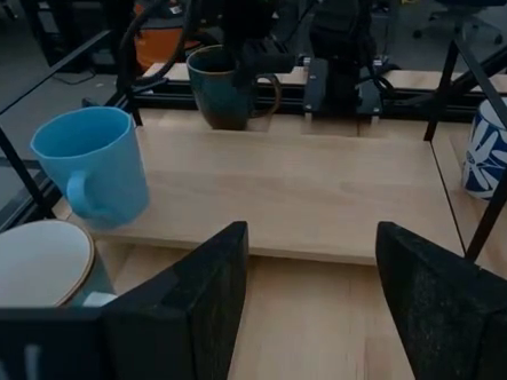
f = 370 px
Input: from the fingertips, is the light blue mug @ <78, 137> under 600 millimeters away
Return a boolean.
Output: True
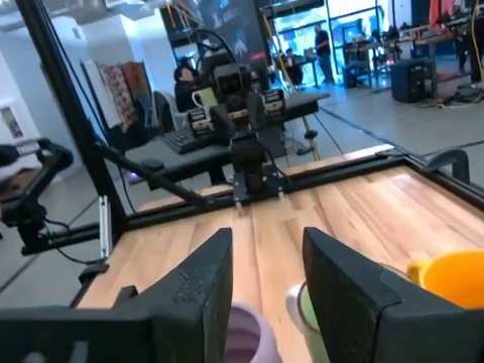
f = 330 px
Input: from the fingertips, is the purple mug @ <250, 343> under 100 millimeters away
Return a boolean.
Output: False
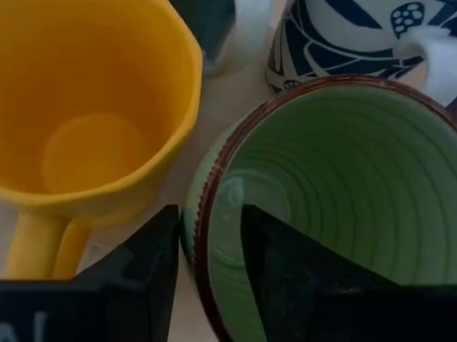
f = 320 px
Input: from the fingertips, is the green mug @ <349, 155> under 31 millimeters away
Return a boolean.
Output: False
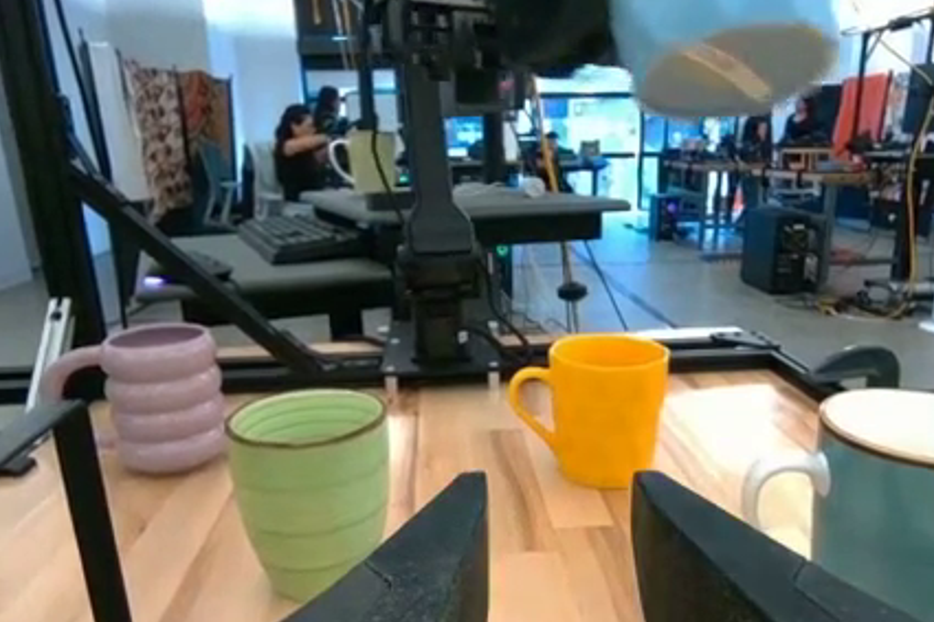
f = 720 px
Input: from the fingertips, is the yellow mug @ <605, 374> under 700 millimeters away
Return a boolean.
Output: True
